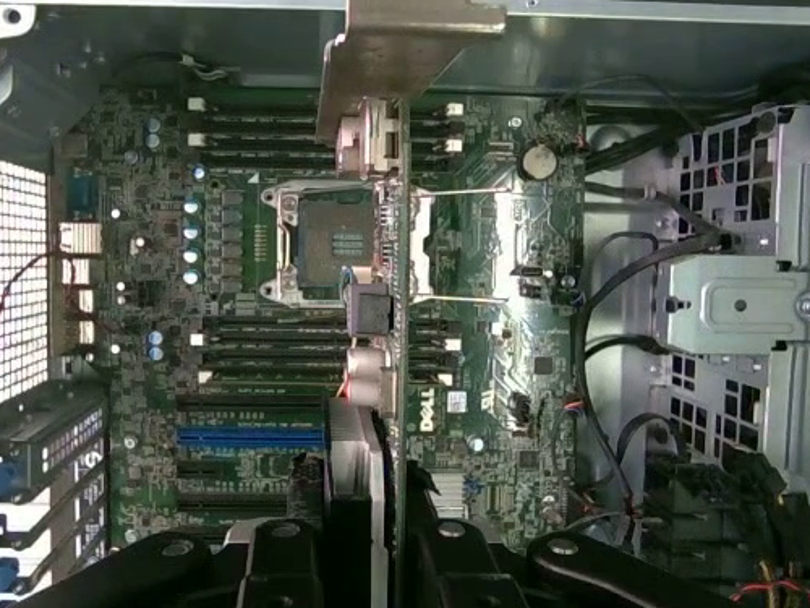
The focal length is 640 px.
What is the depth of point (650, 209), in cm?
39.6
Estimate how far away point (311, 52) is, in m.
0.30
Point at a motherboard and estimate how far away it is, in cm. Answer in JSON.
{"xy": [208, 192], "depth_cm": 37.6}
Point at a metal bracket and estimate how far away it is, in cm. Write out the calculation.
Location: (733, 305)
Edge pixels: (753, 256), (753, 354)
Apparent span = 354 − 256 = 98 px
Physical span ≈ 4.7 cm
Depth = focal length × physical span ÷ apparent span = 640 × 4.7 ÷ 98 = 30.7 cm
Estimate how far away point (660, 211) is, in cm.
39.5
